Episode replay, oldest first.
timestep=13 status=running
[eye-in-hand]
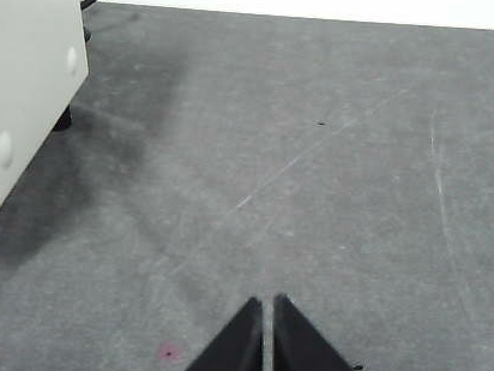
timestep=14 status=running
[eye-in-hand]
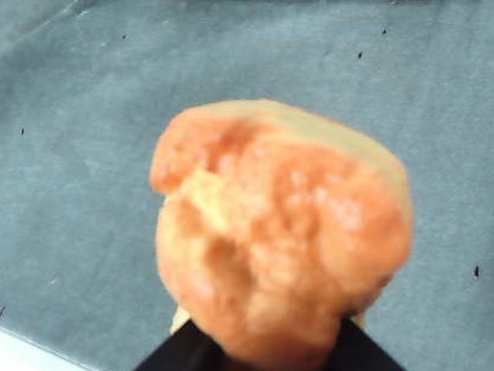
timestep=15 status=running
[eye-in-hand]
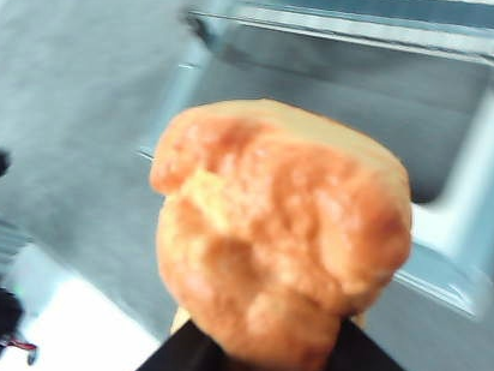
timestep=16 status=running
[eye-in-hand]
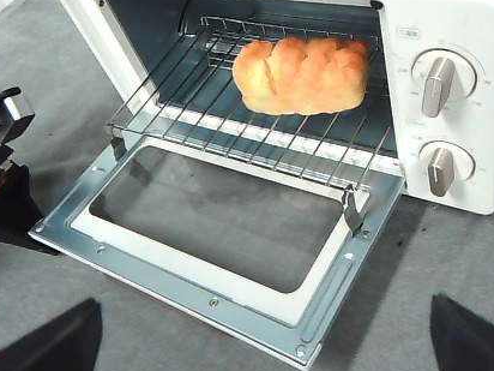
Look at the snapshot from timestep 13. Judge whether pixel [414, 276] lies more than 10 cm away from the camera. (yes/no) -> yes
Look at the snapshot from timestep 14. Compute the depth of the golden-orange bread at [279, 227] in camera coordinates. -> 9.0 cm
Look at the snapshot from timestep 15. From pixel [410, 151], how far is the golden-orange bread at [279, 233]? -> 28.2 cm
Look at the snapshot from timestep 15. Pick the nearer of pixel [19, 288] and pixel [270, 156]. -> pixel [270, 156]
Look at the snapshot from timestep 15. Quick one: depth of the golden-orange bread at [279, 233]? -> 9.0 cm
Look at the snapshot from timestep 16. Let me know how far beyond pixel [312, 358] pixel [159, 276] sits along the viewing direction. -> 9.1 cm
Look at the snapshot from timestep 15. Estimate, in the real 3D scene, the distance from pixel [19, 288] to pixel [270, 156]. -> 53.3 cm
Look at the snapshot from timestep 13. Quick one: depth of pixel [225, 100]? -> 46.9 cm
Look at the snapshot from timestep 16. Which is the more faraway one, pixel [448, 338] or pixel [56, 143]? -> pixel [56, 143]
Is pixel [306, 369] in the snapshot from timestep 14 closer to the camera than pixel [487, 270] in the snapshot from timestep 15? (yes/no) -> yes
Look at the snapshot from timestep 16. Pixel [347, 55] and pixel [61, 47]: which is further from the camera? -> pixel [61, 47]
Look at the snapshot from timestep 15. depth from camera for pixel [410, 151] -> 35.2 cm
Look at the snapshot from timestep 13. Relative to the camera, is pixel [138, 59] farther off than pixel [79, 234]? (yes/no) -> yes
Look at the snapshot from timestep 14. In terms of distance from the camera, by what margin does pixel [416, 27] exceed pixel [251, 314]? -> 26.8 cm
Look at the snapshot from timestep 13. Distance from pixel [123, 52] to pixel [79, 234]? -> 28.3 cm
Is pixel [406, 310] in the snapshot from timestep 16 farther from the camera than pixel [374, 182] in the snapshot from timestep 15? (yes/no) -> yes
